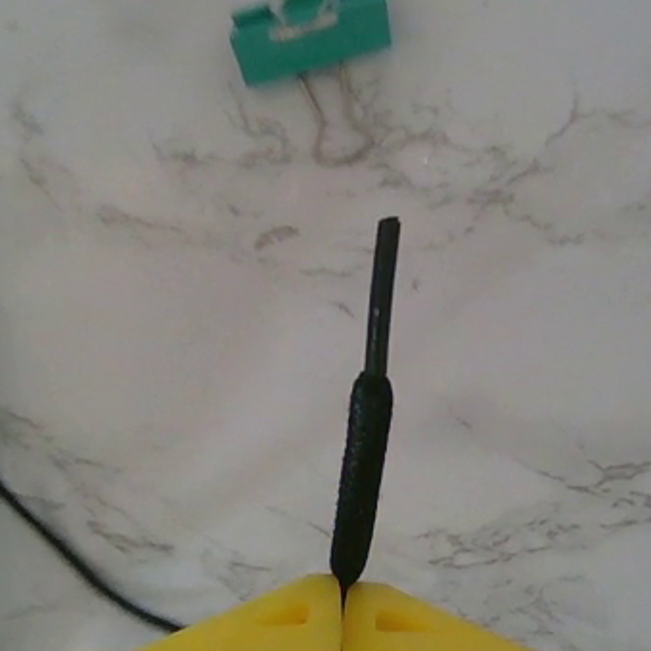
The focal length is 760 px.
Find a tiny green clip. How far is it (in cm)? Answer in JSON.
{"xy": [311, 27], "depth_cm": 23.7}
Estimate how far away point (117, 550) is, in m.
0.242
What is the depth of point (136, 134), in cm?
25.9
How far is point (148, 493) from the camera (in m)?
0.243
